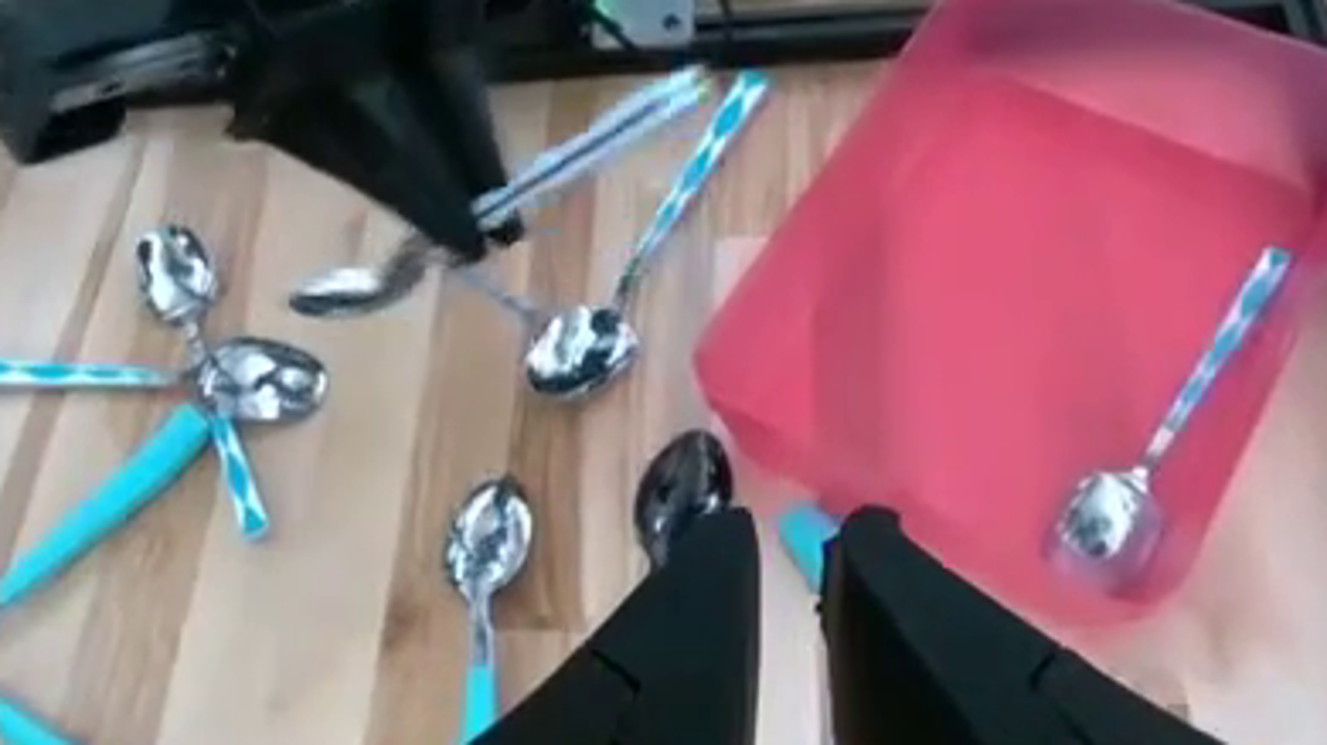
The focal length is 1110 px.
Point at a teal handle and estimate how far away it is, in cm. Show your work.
Position in the image: (161, 460)
Opposite edges: (2, 607), (206, 416)
Span in pixels = sqrt((206 - 2)^2 + (607 - 416)^2) = 279 px
Real span: about 11.5 cm
Distance from the camera = focal length * real span / span in pixels = 1110 * 11.5 / 279 = 45.8 cm
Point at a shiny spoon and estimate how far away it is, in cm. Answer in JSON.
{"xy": [583, 348], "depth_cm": 47.6}
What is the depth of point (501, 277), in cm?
52.1
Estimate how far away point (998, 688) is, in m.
0.068
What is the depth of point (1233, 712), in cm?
39.0
